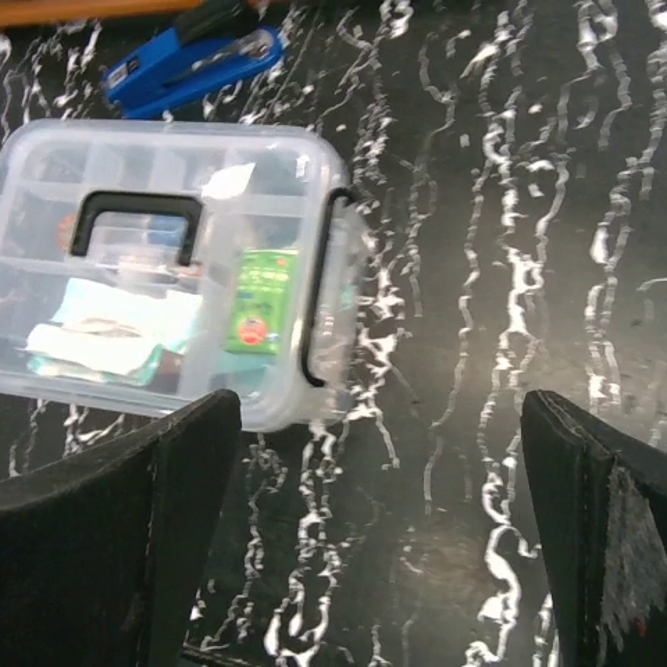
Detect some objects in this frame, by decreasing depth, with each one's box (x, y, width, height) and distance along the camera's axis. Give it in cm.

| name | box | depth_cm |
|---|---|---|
| blue stapler | [104, 0, 179, 120] | 43.4 |
| green packet | [225, 249, 72, 105] | 29.2 |

